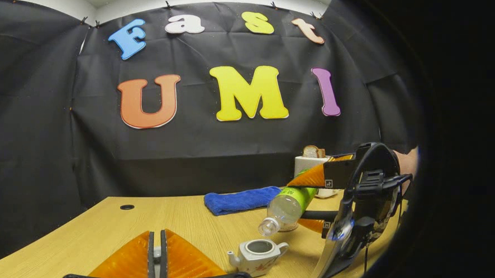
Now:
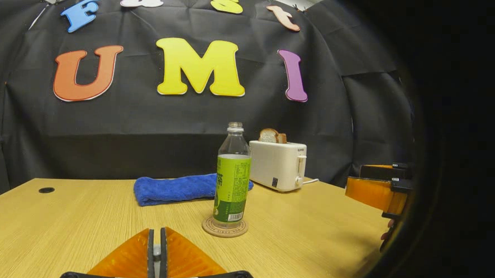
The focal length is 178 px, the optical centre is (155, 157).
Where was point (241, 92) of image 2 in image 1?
[285, 114]
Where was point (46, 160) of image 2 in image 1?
[117, 181]
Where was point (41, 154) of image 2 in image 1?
[112, 176]
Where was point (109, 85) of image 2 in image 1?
[174, 113]
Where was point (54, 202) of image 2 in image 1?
[141, 217]
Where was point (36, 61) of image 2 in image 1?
[97, 88]
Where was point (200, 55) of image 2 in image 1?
[249, 82]
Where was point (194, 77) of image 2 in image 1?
[246, 104]
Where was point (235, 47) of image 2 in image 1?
[276, 71]
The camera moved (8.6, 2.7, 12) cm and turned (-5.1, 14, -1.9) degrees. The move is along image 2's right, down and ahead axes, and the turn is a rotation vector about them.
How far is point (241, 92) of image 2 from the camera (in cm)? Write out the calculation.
In image 1: (285, 114)
Lens distortion: too large to triangulate
Depth by eye ≈ 59.2 cm
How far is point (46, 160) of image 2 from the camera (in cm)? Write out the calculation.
In image 1: (117, 181)
Lens distortion: too large to triangulate
Depth by eye ≈ 65.4 cm
